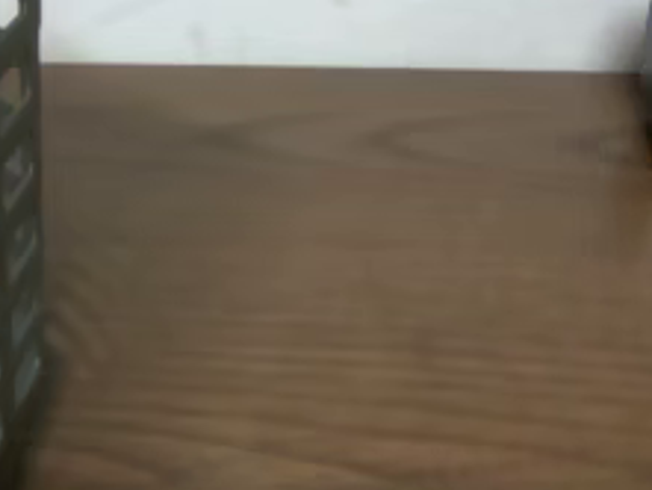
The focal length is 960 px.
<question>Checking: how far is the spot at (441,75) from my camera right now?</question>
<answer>592 millimetres</answer>
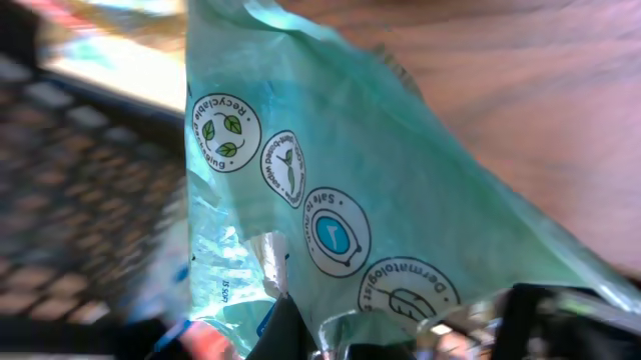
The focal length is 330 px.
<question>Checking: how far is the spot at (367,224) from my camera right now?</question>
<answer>78 millimetres</answer>
